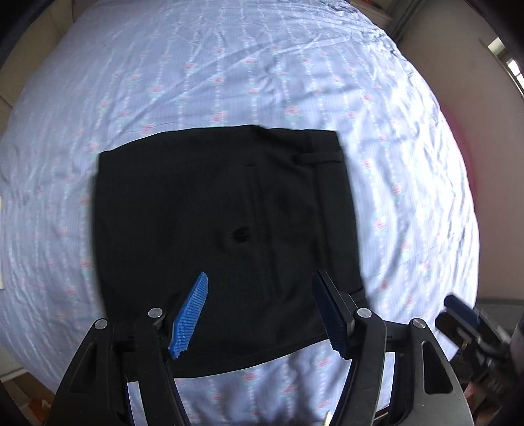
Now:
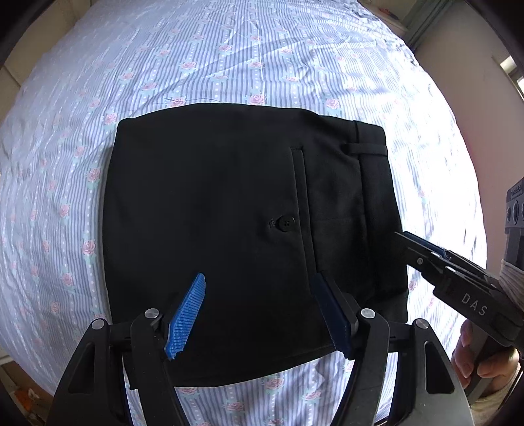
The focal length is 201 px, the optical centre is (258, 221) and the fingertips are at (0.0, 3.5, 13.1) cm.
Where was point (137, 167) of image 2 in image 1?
[116, 194]
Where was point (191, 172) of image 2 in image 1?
[157, 195]
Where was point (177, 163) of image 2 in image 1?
[146, 188]
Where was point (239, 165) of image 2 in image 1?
[196, 185]
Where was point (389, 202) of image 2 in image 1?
[343, 207]
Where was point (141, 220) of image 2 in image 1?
[122, 239]
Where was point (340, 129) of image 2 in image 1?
[291, 141]
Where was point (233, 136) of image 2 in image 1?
[191, 158]
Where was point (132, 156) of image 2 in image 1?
[111, 184]
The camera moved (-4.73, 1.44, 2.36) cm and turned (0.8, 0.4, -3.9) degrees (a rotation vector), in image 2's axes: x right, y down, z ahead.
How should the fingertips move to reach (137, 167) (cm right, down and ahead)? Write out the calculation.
Match in image 1: (116, 194)
Lens distortion: too large to triangulate
Depth by eye ≈ 17.6 cm
Right of the camera ≈ -12.6 cm
Down from the camera ≈ -5.6 cm
From the fingertips = (right, down, depth) - fingertips = (-12.6, -5.6, 17.6) - (0.0, 3.5, 13.1) = (-12.6, -9.1, 4.5) cm
Would the fingertips close on that exact spot? no
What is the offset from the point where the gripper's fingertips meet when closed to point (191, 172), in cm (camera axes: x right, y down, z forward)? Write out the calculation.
Match in image 1: (157, 195)
Lens distortion: too large to triangulate
Depth by eye ≈ 18.1 cm
Right of the camera ≈ -6.5 cm
Down from the camera ≈ -4.7 cm
From the fingertips = (right, down, depth) - fingertips = (-6.5, -4.7, 18.1) - (0.0, 3.5, 13.1) = (-6.5, -8.2, 5.0) cm
Would the fingertips close on that exact spot? no
